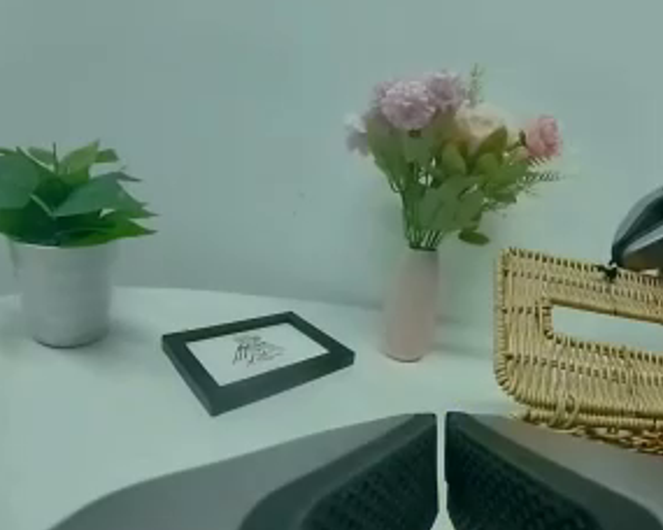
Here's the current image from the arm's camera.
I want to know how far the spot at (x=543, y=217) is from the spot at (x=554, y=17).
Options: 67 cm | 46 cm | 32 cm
32 cm
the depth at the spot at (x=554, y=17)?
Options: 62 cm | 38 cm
38 cm
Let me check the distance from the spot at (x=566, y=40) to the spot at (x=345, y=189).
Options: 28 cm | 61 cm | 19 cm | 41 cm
41 cm
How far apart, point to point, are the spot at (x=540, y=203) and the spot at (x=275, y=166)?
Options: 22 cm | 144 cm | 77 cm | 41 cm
41 cm
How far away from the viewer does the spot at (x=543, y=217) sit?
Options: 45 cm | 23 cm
45 cm
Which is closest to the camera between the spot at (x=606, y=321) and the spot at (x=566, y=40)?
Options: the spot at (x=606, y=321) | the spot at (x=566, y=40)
the spot at (x=566, y=40)
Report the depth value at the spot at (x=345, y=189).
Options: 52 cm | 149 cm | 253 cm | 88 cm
52 cm
